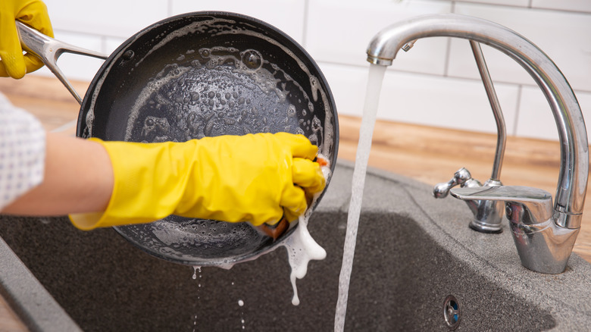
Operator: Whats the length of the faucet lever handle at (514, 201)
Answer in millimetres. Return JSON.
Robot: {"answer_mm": 101}
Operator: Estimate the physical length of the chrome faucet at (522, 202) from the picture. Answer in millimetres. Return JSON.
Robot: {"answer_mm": 251}
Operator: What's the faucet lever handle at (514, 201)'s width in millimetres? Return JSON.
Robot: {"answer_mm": 34}
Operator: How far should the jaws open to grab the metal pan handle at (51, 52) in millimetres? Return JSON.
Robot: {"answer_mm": 29}
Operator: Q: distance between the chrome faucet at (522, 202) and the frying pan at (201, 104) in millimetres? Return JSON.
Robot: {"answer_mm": 339}
